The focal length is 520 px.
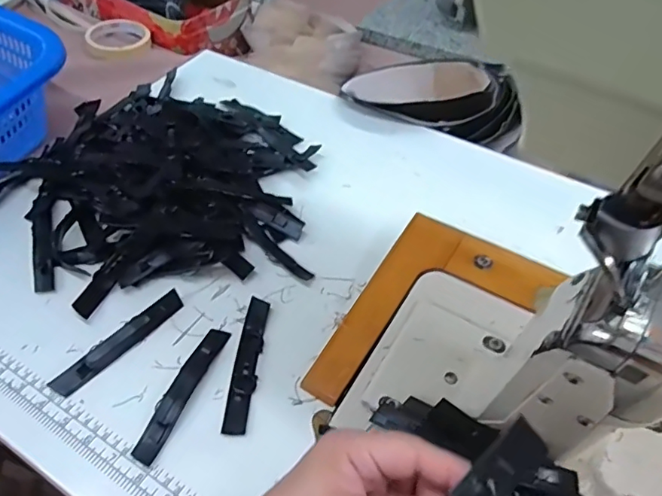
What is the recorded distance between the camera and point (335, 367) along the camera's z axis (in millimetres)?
407

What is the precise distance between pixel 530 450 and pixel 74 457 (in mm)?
303

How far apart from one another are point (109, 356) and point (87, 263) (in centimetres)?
11.1

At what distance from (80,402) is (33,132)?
38.7 centimetres

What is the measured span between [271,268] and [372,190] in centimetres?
15.3

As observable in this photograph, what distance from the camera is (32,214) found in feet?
1.610

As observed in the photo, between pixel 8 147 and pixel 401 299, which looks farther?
pixel 8 147

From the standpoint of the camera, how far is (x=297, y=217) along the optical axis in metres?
0.522

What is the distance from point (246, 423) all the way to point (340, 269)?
17.4cm

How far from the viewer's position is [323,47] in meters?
0.819

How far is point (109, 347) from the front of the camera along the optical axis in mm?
398

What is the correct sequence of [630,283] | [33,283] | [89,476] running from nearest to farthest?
[630,283] < [89,476] < [33,283]

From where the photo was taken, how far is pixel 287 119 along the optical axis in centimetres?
63.4

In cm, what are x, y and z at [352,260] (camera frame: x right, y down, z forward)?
(1.8, 1.3, 49.6)

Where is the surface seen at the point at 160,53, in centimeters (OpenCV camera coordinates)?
(-26.2, -29.4, 79.7)

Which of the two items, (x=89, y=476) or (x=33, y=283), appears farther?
(x=33, y=283)

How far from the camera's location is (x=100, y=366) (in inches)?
15.41

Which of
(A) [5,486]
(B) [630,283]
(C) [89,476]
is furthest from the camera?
(A) [5,486]

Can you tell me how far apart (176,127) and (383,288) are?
28.0 centimetres

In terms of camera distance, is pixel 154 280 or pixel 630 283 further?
pixel 154 280

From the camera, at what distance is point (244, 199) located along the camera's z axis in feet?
1.669

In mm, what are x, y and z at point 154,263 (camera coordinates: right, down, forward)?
(-160, 15, 456)

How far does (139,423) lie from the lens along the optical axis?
36.3 centimetres
